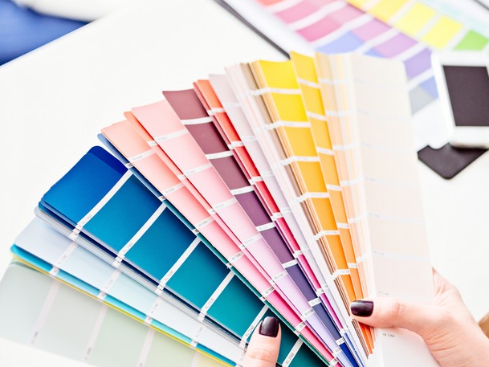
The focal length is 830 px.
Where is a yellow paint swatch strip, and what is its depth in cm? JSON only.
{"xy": [330, 173], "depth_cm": 56.2}
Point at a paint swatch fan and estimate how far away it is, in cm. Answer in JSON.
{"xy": [247, 248], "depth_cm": 51.8}
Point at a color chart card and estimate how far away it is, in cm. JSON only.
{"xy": [130, 348], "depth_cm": 50.6}
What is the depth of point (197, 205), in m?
0.532
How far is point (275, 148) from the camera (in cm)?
55.2
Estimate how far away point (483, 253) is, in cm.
67.2
